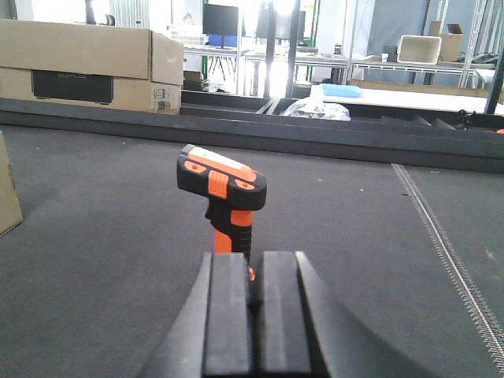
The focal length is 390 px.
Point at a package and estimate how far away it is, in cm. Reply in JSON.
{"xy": [127, 68], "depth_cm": 107.9}
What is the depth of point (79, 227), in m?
0.64
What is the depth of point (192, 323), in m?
0.09
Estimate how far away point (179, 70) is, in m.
1.27
